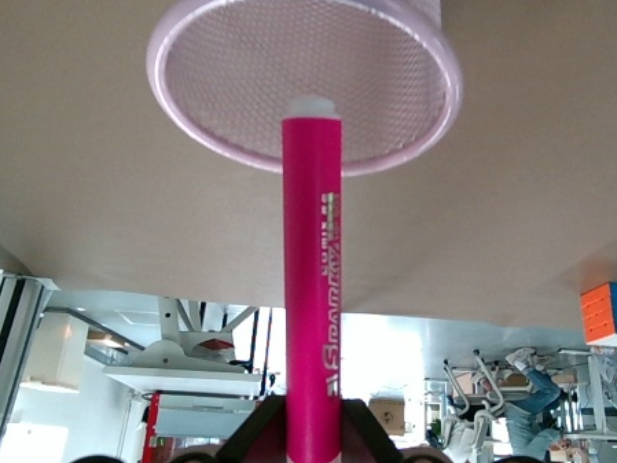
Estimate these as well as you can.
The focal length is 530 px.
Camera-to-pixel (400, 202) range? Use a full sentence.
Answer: Seen from the camera, pixel (400, 202) lies at a depth of 42.5 cm.
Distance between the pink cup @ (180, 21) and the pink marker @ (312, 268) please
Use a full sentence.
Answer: The straight-line distance between the pink cup @ (180, 21) and the pink marker @ (312, 268) is 6.7 cm.
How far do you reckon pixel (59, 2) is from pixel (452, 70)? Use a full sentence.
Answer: A string stretched from pixel (59, 2) to pixel (452, 70) would measure 20.8 cm.
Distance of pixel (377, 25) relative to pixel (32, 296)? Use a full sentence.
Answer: The Euclidean distance from pixel (32, 296) to pixel (377, 25) measures 69.0 cm.
